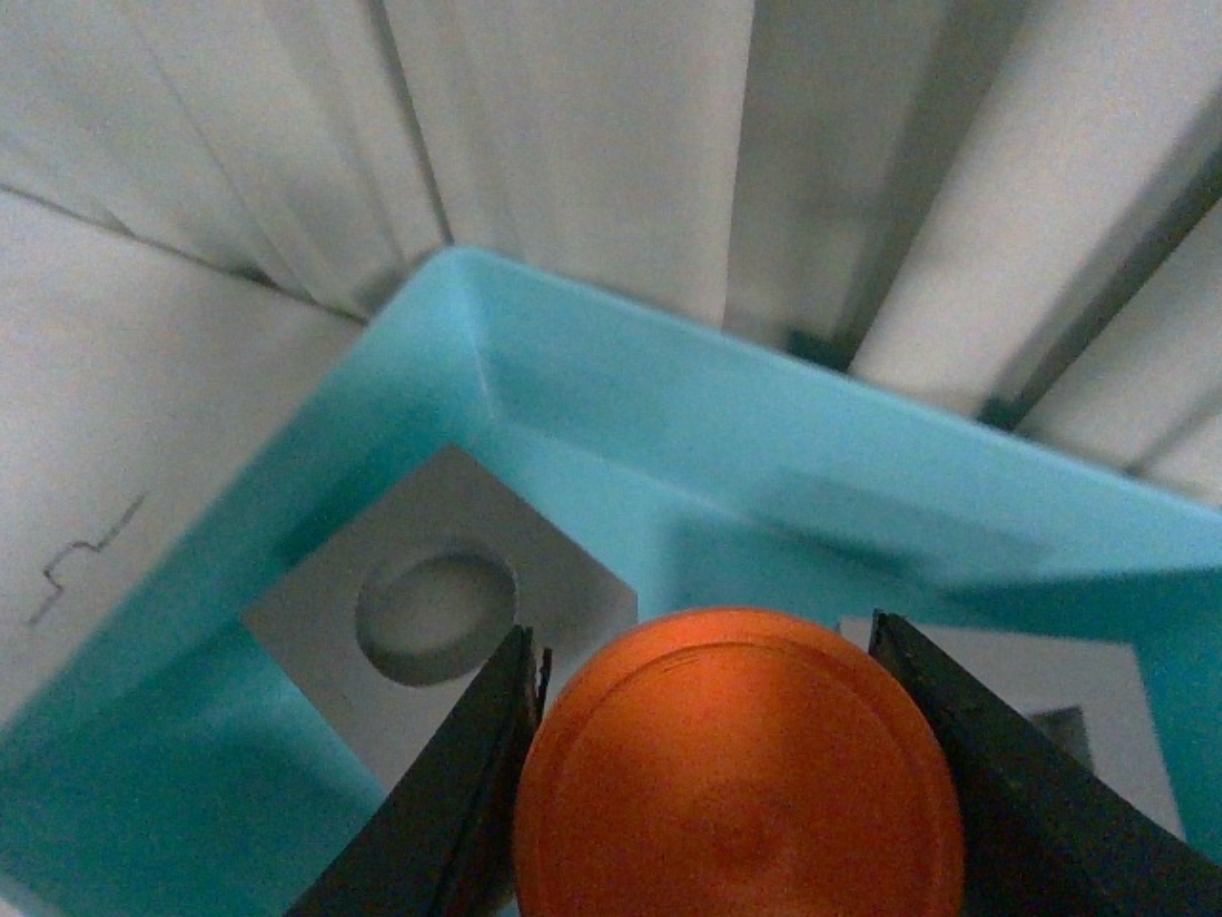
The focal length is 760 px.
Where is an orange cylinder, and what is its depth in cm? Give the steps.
Position in the image: (736, 774)
Edge pixels: (526, 763), (946, 763)
Size in pixels = 946 − 526 = 420 px
Actual size ≈ 4.2 cm
Distance from the camera = focal length × actual size / size in pixels = 760 × 4.2 / 420 = 7.6 cm
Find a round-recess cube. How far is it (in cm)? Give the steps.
Position in the image: (434, 610)
Edge pixels: (323, 715), (548, 523)
Size in pixels = √((548 − 323)² + (715 − 523)²) = 296 px
Actual size ≈ 8.6 cm
Distance from the camera = focal length × actual size / size in pixels = 760 × 8.6 / 296 = 22.1 cm
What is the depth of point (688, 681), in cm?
7.8
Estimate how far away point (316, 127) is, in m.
0.276
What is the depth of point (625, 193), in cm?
23.9
